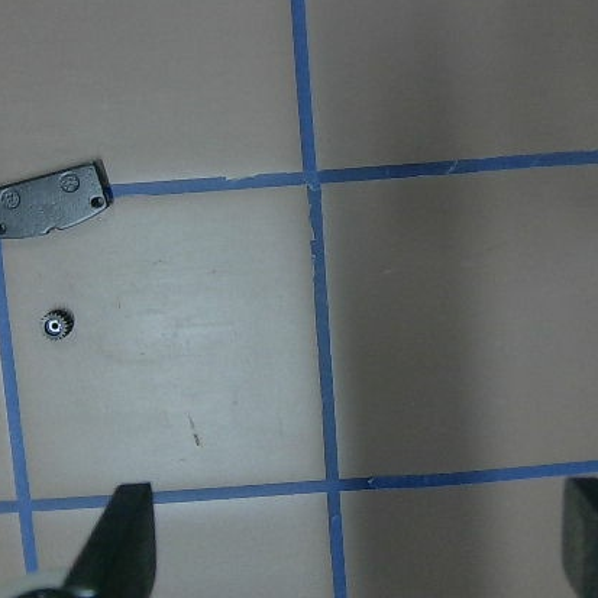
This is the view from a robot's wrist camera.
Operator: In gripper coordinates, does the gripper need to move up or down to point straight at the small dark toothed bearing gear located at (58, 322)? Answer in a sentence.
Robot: It's down in the gripper's frame.
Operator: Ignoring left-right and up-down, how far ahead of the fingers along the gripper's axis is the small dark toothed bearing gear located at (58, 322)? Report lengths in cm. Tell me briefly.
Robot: 33.6 centimetres from the fingertips.
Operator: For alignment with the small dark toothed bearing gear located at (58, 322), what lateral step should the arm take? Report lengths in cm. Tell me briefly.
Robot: 19.6 centimetres to the left, more or less.
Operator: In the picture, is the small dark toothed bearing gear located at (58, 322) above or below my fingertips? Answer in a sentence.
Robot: In the picture, the small dark toothed bearing gear located at (58, 322) is above the fingertips.
